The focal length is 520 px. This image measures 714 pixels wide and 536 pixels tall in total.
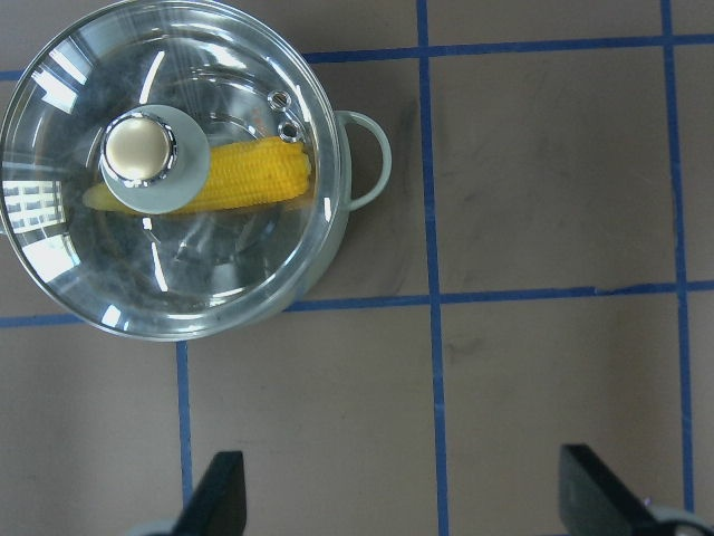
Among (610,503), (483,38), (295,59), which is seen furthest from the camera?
(483,38)

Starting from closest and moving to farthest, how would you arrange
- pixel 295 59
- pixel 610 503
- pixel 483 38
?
pixel 610 503, pixel 295 59, pixel 483 38

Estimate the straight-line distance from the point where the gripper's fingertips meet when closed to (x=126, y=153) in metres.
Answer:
0.234

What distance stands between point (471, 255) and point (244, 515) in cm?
37.9

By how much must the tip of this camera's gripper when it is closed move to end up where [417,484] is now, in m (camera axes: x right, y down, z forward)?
(0.041, 0.149, 0.332)

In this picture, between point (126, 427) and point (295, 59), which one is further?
point (126, 427)

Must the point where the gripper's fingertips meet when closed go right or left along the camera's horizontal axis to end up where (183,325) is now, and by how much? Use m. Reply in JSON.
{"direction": "left", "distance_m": 0.137}

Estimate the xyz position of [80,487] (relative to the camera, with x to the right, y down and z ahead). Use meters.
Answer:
(-0.271, 0.214, 0.492)

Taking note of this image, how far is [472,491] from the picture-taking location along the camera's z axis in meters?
0.491

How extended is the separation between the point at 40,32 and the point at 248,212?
280mm

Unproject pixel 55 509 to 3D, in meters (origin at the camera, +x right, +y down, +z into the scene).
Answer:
(-0.297, 0.236, 0.492)

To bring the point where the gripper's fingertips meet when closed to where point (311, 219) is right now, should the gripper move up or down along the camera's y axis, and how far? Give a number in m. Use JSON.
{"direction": "up", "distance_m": 0.092}

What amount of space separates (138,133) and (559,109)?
0.378 meters

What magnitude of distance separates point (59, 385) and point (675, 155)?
0.628 m

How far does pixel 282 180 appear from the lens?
15.78 inches

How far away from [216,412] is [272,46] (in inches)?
13.02

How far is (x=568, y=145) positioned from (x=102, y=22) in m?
0.406

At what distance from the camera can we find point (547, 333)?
1.611 feet

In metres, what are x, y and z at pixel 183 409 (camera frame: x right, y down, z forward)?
(-0.172, 0.138, 0.492)

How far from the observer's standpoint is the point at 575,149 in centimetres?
49.1

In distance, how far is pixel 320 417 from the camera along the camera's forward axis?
49.2 cm

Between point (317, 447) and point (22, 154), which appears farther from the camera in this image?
point (317, 447)

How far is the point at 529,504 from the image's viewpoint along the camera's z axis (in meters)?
0.491

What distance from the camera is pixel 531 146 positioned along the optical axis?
0.491 m

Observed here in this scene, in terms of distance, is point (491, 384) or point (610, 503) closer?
point (610, 503)

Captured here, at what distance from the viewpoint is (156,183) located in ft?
1.006

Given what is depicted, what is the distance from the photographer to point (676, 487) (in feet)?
1.609
